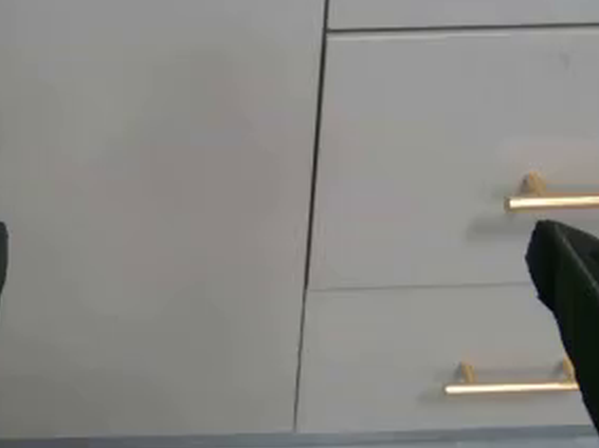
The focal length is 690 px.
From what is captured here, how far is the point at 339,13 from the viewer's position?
51.9cm

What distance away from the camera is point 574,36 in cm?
54.5

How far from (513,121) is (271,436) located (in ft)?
1.67

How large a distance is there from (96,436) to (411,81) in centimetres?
61.0

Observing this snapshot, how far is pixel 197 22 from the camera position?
0.51 metres

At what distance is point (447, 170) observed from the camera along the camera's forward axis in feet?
2.04

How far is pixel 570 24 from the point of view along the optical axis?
53.9 cm

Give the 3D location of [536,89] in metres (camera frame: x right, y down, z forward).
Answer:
(0.185, -0.105, 0.572)

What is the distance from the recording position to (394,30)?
53.0 cm

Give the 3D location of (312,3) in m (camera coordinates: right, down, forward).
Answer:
(0.008, -0.161, 0.513)

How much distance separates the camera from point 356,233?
2.186 feet

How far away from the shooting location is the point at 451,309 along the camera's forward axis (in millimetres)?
729

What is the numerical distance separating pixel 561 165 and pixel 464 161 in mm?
85

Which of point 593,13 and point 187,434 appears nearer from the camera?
point 593,13

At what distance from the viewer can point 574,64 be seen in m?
0.56

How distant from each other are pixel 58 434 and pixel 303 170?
1.724 ft

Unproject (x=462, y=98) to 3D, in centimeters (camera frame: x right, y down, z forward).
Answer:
(12.8, -10.0, 57.2)

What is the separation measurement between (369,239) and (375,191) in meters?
0.06

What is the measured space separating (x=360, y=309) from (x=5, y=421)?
493 millimetres
